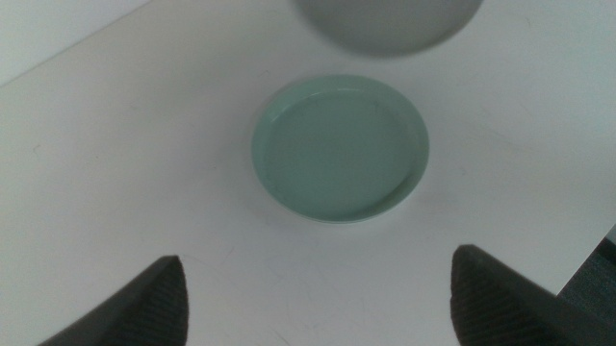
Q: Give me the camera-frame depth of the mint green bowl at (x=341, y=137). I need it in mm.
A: I'd say 490 mm.
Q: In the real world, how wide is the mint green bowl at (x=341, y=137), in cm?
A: Roughly 19 cm.
